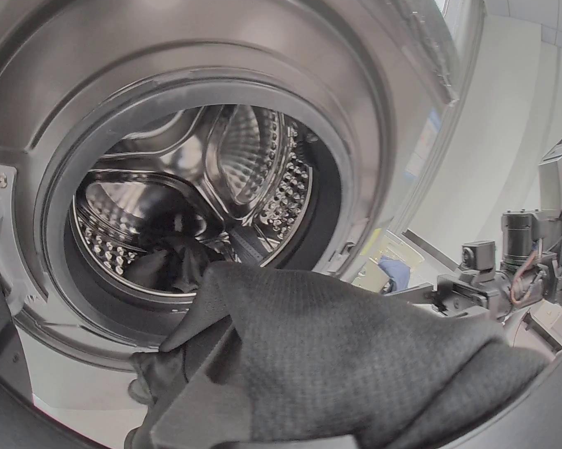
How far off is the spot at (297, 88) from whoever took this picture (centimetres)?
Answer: 13.8 cm
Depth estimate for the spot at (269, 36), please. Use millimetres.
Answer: 106 mm
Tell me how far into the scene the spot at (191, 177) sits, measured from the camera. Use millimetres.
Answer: 413 mm
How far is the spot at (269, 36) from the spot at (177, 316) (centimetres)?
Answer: 33.8 cm
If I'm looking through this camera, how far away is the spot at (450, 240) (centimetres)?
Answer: 192.9 cm
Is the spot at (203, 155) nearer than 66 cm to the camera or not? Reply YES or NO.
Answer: YES
